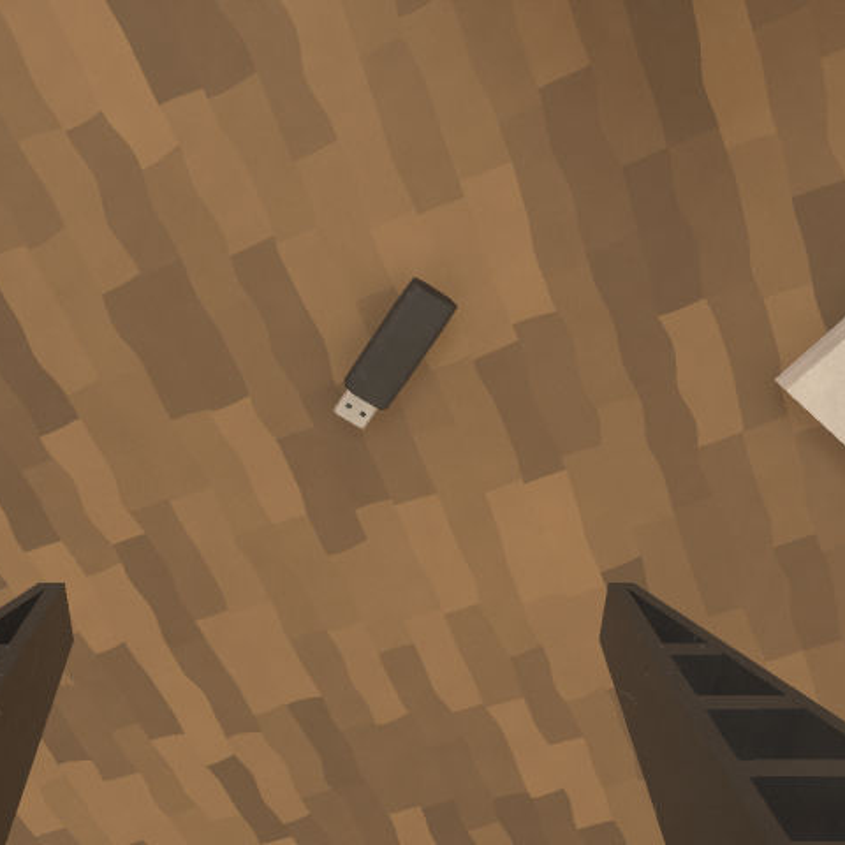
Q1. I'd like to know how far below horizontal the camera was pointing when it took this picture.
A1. 66 deg.

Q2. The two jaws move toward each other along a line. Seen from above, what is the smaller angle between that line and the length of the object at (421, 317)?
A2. 59 deg.

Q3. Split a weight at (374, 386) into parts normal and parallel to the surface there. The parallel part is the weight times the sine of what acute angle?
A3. 0 deg.

